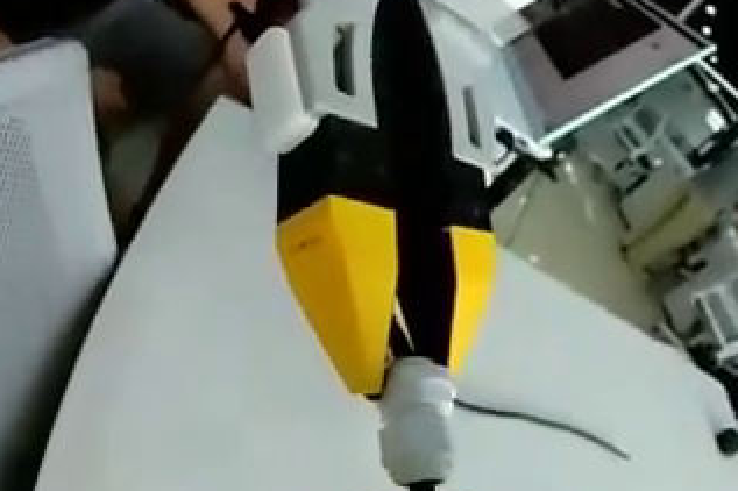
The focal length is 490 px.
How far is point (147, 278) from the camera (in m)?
0.322
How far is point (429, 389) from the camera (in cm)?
12.2
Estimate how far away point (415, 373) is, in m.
0.125
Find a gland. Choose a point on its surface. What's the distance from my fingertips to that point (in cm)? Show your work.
Where the fingertips would meet: pixel (417, 487), depth ≈ 12.5 cm
Gland: pixel (420, 420), depth ≈ 11.6 cm
Ahead = object depth - fingertip depth = 11.6 - 12.5 = -0.9 cm
Right of the fingertips ≈ 0.0 cm
Down from the fingertips ≈ -2.3 cm
Straight-line distance = √(ahead² + right² + down²) = √((-0.9)² + 0.0² + (-2.3)²) = 2.5 cm
